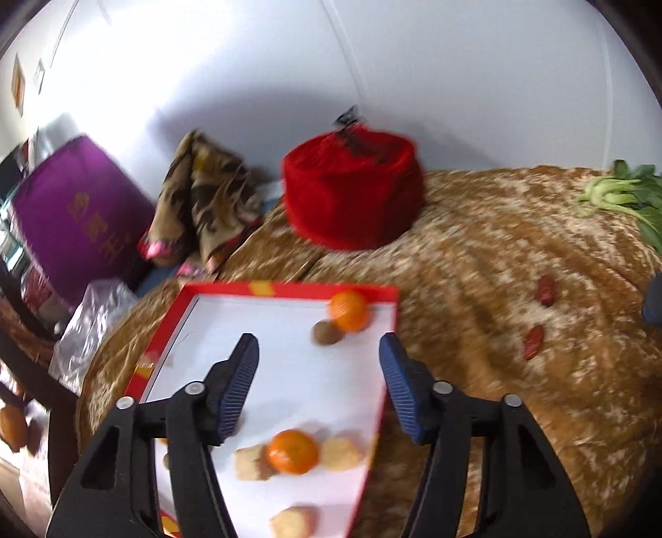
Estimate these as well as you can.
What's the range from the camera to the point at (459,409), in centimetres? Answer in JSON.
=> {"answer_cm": 6.2}
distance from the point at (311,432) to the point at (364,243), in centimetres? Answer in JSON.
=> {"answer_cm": 18.5}
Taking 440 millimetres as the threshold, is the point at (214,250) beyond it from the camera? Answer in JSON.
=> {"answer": false}
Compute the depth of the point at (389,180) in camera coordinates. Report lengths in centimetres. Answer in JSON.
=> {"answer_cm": 22.2}
